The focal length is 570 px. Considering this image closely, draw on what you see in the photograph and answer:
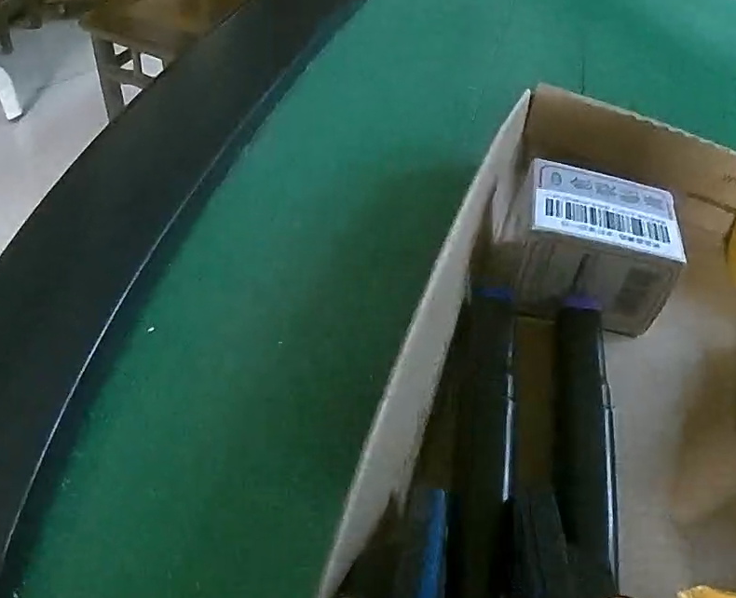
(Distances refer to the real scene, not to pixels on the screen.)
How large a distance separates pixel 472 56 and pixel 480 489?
0.226 meters

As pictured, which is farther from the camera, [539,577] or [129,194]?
[129,194]

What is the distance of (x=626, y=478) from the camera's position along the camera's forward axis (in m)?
0.127

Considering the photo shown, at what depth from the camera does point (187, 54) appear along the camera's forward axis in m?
0.244

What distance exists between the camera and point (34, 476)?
11.9 cm

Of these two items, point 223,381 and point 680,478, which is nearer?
point 680,478

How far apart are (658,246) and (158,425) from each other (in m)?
0.137

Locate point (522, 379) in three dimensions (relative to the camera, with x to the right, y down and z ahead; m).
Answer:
(0.039, 0.020, 0.142)

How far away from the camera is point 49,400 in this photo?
0.132 metres

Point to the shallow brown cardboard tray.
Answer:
[416, 325]

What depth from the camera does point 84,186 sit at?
0.182 metres

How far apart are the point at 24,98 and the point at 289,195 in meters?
1.893

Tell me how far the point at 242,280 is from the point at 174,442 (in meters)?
0.054

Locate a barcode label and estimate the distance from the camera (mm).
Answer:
(598, 232), 133 mm

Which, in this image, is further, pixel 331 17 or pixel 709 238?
pixel 331 17

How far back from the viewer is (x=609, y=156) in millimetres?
181

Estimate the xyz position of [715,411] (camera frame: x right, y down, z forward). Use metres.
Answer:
(0.098, 0.031, 0.138)

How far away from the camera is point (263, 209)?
19.0 cm

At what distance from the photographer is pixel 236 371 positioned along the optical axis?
0.501ft
